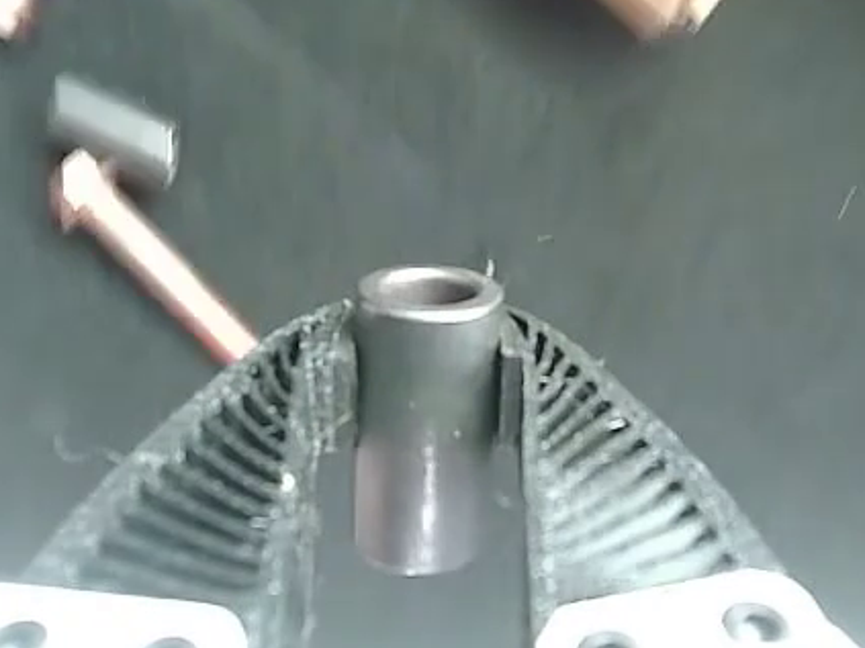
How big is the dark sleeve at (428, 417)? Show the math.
Physical size ≈ 4.0 cm
Opposite edges: (428, 266), (428, 575)
Size in pixels = 575 − 266 = 309 px
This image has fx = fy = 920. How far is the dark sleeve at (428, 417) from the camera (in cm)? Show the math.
Depth = focal length × physical size / size in pixels = 920 × 4.0 / 309 = 11.9 cm
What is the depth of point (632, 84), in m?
0.282
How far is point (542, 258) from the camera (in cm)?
27.9
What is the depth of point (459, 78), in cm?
27.6
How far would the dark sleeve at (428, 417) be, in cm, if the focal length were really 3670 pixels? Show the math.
Depth = focal length × physical size / size in pixels = 3670 × 4.0 / 309 = 47.5 cm
